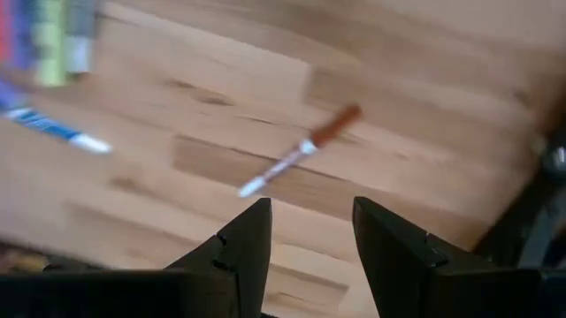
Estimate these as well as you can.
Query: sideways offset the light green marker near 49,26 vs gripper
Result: 0.188 metres left.
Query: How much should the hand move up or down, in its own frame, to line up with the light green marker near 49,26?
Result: 0.074 metres up.
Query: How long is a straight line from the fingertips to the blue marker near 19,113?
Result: Approx. 0.317 metres.
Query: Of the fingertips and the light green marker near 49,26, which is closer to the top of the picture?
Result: The light green marker near 49,26.
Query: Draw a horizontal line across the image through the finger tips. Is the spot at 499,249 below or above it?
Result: Below.
